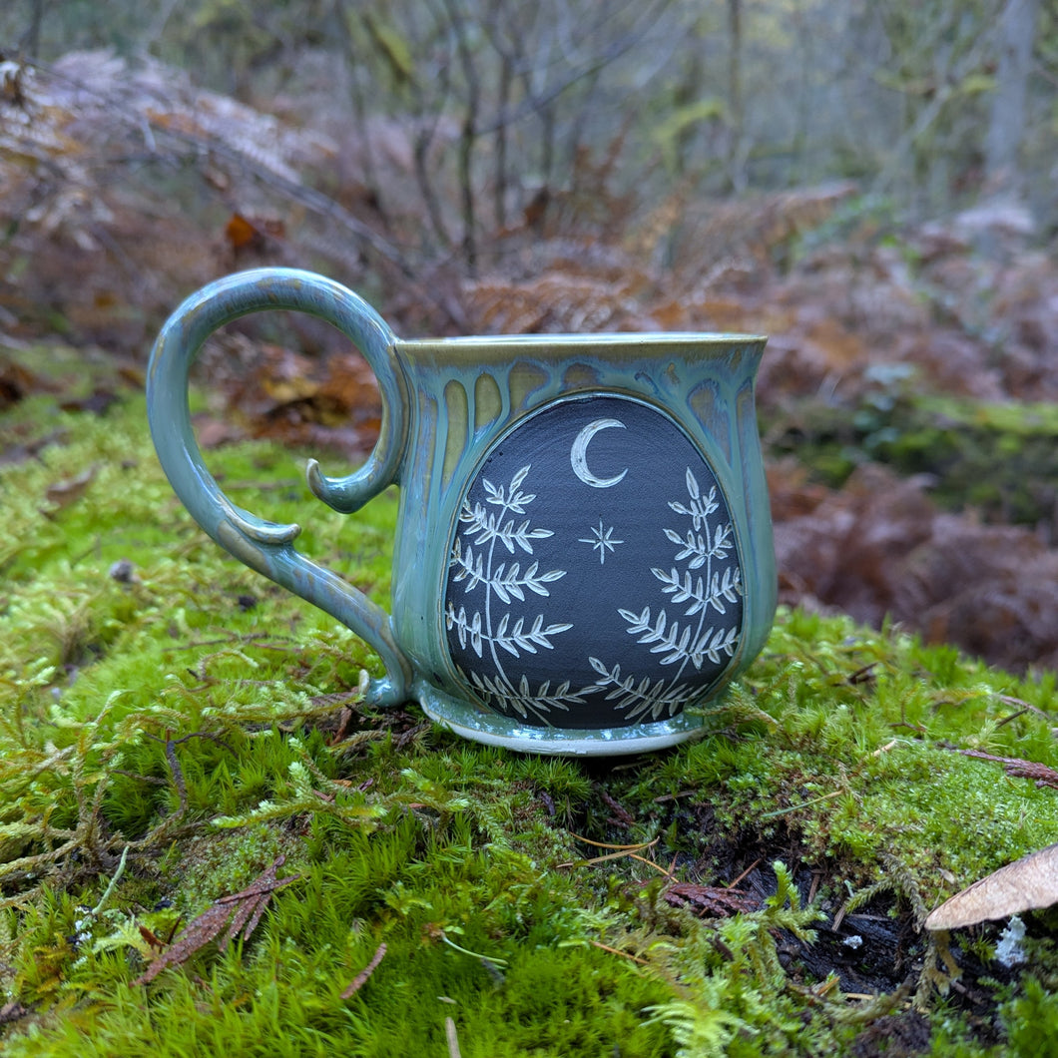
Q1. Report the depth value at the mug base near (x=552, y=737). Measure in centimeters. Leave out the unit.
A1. 29.9

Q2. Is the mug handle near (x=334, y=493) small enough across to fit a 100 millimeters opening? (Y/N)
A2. Y.

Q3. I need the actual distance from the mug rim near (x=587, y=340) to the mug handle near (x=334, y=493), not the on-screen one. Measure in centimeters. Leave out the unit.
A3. 7.0

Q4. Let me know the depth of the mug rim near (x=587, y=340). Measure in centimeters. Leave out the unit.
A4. 29.8

